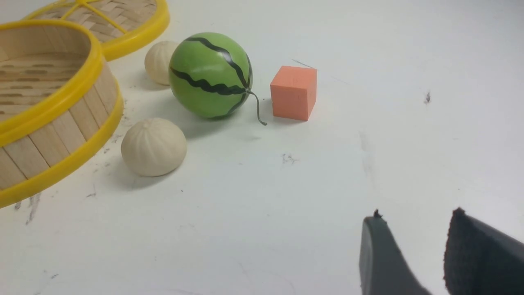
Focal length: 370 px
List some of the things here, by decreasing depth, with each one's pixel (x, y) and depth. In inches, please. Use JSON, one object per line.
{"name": "bamboo steamer basket", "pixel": [123, 27], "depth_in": 19.4}
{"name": "orange cube block", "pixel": [293, 89], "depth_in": 12.8}
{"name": "green toy watermelon", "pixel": [211, 75], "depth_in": 12.2}
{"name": "bamboo steamer basket", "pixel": [61, 100], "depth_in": 11.7}

